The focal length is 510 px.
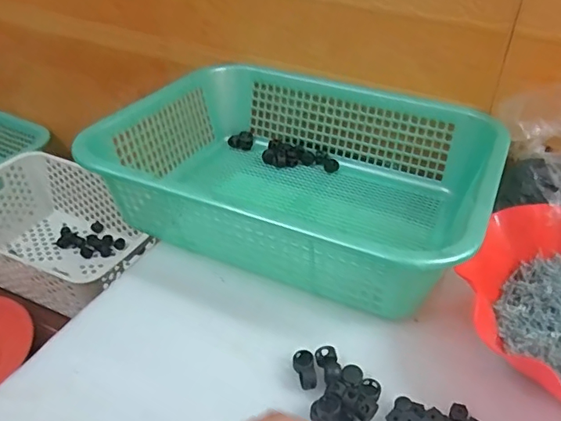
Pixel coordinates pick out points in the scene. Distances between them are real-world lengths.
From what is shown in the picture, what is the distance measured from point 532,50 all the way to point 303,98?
27.1cm

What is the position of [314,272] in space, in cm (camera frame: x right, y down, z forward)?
(3.0, 5.4, 44.1)

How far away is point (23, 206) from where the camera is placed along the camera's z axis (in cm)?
89.6

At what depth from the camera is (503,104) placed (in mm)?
552

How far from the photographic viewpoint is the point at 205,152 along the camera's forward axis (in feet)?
2.197

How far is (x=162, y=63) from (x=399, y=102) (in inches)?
15.76

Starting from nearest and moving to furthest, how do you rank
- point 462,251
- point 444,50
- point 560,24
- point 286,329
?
1. point 462,251
2. point 286,329
3. point 560,24
4. point 444,50

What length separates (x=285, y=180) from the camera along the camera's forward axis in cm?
62.0

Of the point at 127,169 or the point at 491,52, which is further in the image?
the point at 491,52

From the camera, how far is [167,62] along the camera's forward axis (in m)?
0.790

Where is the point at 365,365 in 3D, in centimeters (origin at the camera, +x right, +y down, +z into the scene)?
(6.8, 12.3, 40.3)

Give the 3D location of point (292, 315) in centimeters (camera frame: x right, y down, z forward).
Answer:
(1.1, 9.4, 45.6)

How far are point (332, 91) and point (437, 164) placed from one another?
6.25 inches

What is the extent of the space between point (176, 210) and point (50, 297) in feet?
1.161

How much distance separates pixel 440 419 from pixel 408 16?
0.432 meters

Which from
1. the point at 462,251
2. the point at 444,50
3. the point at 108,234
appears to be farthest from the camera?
the point at 108,234

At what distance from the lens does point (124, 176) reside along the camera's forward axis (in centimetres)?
46.6

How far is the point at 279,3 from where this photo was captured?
0.659m

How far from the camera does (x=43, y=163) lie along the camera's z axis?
0.885 metres

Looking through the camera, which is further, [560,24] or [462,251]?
[560,24]

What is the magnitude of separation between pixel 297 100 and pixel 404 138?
5.87 inches

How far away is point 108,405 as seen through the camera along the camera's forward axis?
398 mm

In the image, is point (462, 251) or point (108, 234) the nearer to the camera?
point (462, 251)
